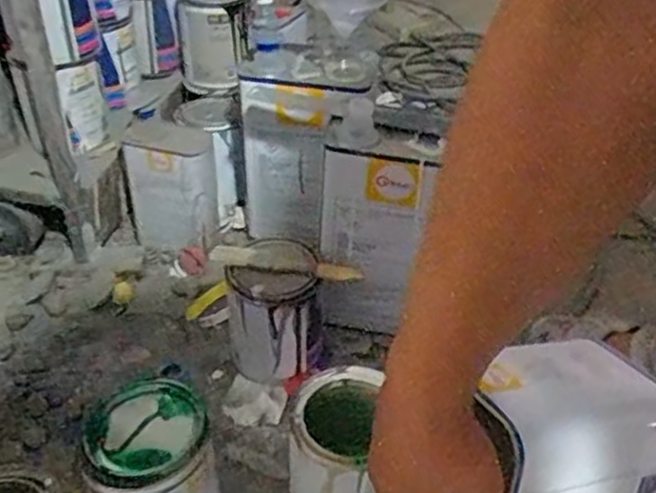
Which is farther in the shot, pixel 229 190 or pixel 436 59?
pixel 436 59

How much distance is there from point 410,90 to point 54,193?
764 millimetres

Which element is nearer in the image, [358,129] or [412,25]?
[358,129]

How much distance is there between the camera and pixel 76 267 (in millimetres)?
941

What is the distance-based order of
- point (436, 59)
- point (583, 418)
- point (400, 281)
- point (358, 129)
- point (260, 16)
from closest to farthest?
point (583, 418)
point (358, 129)
point (400, 281)
point (260, 16)
point (436, 59)

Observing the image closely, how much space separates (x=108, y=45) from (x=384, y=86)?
550 mm

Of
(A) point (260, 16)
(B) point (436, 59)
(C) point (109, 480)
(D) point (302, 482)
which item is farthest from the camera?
(B) point (436, 59)

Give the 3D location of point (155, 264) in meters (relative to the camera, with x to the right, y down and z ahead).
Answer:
(-0.233, 0.023, 0.957)

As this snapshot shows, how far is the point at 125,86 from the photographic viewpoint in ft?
3.44

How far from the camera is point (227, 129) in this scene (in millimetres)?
968

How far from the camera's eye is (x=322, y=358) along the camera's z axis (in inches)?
32.63

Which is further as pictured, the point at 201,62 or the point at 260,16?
the point at 260,16

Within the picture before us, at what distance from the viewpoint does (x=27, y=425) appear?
745 mm

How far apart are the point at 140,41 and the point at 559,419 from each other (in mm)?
859

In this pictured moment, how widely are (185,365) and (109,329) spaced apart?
11.6 centimetres

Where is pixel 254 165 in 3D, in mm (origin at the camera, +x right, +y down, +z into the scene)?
(-97, -108, 929)

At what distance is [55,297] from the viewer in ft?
2.99

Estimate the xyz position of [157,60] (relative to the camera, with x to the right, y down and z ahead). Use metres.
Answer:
(-0.269, -0.293, 1.100)

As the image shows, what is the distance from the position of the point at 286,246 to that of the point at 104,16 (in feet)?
1.46

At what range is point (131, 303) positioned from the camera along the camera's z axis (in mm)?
910

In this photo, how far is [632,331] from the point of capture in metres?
0.79

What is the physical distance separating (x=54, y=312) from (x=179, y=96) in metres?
0.36

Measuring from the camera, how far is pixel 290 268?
0.76 metres
